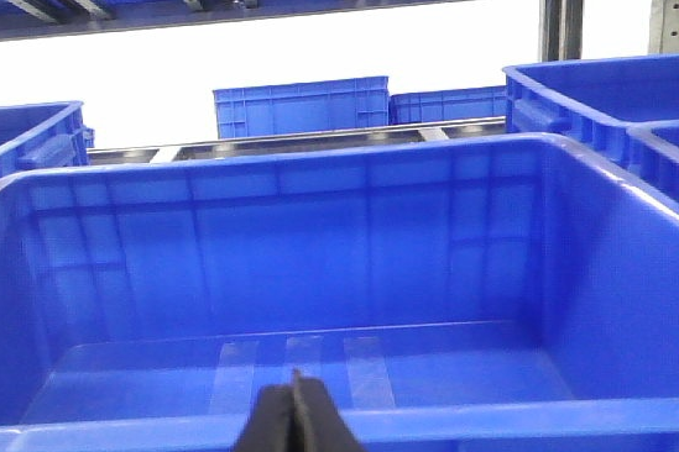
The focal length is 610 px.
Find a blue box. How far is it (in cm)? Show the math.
Position in the image: (354, 103)
Edges: (217, 114), (387, 100)
Span in pixels = √((387 - 217)² + (114 - 100)²) = 171 px
Actual span ≈ 41.6 cm
Distance = focal length × actual span / span in pixels = 610 × 41.6 / 171 = 148.4 cm
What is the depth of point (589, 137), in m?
0.519
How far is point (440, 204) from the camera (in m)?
0.477
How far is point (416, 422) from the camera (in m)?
0.186
